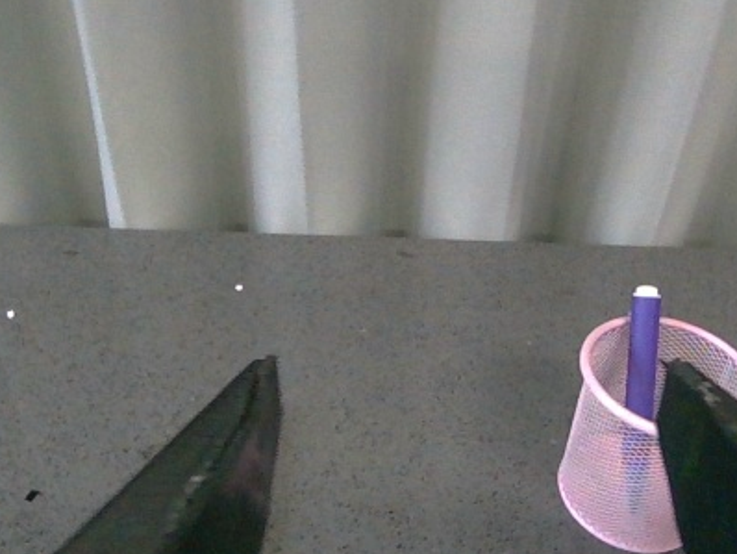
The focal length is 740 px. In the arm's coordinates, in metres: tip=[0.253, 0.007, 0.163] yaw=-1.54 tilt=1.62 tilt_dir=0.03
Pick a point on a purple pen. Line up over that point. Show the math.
Purple pen: pixel (647, 301)
Spot straight below the gripper: below the picture
Gap right in the picture: about 0.131 m
Gap up in the picture: about 0.249 m
Picture right, in the arm's axes = (cos(yaw), sin(yaw)) = (cos(-1.54), sin(-1.54)) = (0.031, -1.000)
Picture up, in the arm's axes = (-sin(yaw), cos(yaw)) = (1.000, 0.031)
Move = gap right * picture right + gap up * picture up = 0.131 * (0.031, -1.000) + 0.249 * (1.000, 0.031) = (0.253, -0.123) m
Goal = tip + move = (0.253, 0.007) + (0.253, -0.123) = (0.506, -0.116) m
Distance to move = sqrt(0.253^2 + (-0.123)^2) = 0.281 m
Lined up before the move (within 0.02 m)? 0.281 >= 0.02, so no
